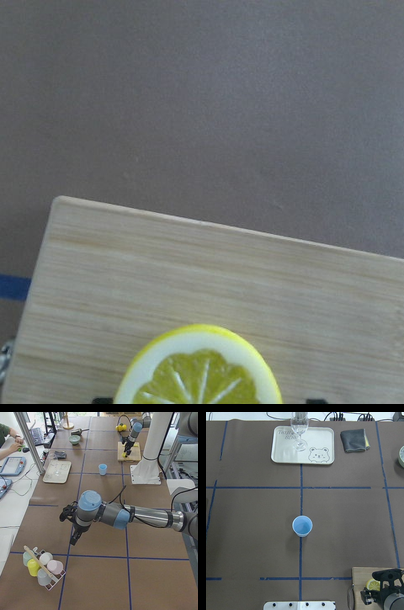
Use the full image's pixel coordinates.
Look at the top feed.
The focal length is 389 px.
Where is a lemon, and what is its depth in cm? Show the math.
Position in the image: (199, 374)
Edges: (130, 363), (266, 363)
Span in the image = 266 - 130 = 136 px
Physical span ≈ 4.8 cm
Distance = focal length · physical span / span in the image = 389 · 4.8 / 136 = 13.7 cm
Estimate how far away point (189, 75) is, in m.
0.20
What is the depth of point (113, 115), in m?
0.20
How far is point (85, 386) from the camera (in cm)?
15.1
